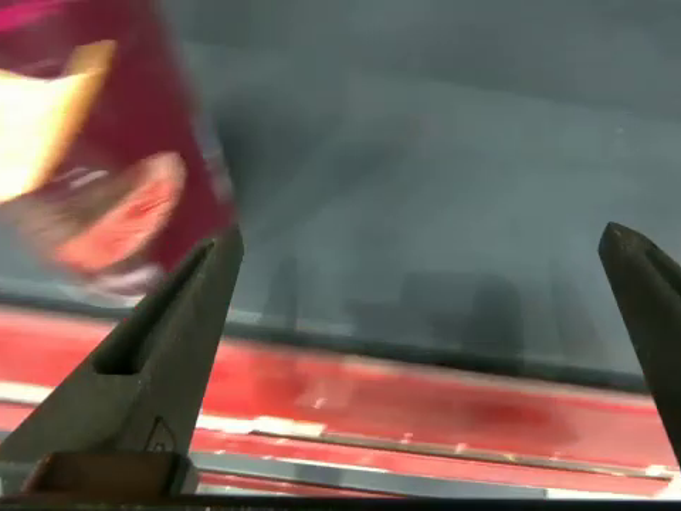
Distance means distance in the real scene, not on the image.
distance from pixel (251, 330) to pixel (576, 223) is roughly 14 cm
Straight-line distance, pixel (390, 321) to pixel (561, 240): 8 cm.
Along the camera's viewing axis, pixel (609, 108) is 22 cm out.
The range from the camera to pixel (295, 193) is 19 cm.
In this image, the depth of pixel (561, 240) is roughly 18 cm.
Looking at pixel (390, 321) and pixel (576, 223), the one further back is pixel (576, 223).
